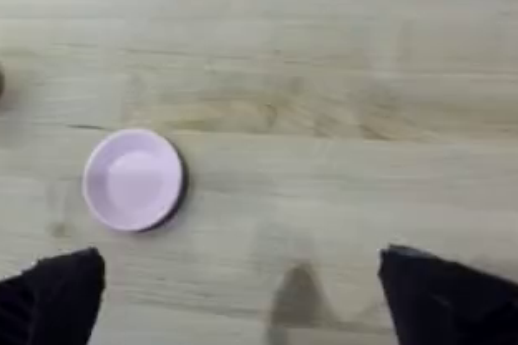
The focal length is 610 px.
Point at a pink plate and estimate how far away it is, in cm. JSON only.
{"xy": [133, 173], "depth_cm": 46.7}
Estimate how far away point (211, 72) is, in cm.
47.0
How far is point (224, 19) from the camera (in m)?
0.474
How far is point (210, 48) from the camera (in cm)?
47.4
